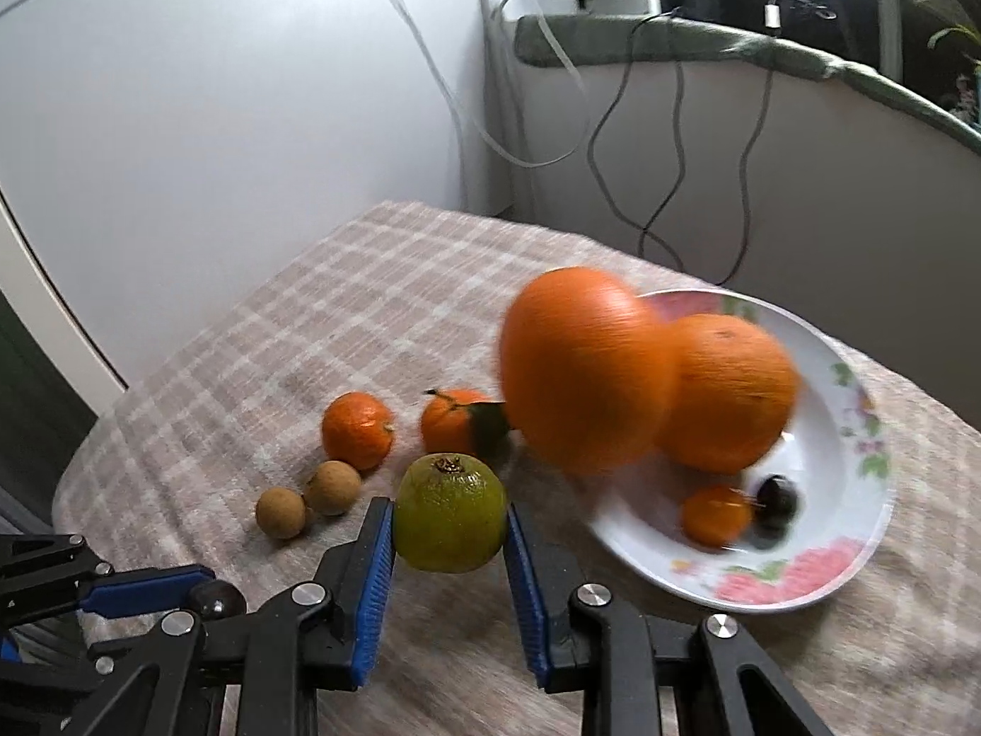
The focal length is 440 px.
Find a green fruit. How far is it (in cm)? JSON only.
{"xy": [451, 502], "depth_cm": 10.7}
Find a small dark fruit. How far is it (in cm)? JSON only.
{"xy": [778, 499], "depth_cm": 13.7}
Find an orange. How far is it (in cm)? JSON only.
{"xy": [738, 384], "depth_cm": 13.5}
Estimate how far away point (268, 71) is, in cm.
31.1
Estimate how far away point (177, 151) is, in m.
0.29
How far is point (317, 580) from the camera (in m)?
0.08
